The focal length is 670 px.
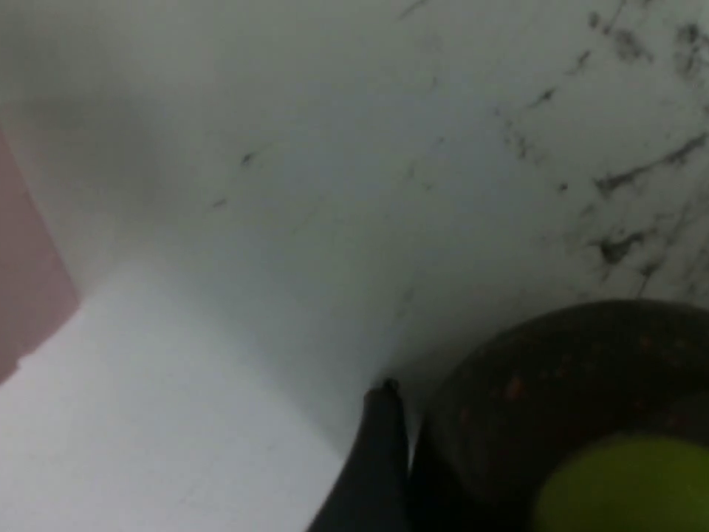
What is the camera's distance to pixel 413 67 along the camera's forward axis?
10.1 centimetres

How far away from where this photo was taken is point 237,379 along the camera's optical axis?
0.12m

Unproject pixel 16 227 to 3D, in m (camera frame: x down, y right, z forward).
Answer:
(-0.006, -0.050, 0.098)

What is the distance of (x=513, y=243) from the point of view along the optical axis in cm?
11.1

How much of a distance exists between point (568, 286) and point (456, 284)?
18 millimetres

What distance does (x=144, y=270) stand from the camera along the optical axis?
0.11 meters

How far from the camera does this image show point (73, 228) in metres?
0.11

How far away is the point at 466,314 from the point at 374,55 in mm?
45

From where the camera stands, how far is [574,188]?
108mm

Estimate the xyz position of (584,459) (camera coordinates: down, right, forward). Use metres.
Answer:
(0.026, 0.031, 0.093)

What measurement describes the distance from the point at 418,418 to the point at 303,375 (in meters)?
0.02

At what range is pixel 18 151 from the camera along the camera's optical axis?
10.3 cm

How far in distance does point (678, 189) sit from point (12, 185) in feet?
0.33

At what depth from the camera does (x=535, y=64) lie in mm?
102

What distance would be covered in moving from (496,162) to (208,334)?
0.180ft

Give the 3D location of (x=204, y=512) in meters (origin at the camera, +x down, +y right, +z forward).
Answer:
(0.046, -0.028, 0.122)

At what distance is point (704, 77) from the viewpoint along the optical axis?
0.10m
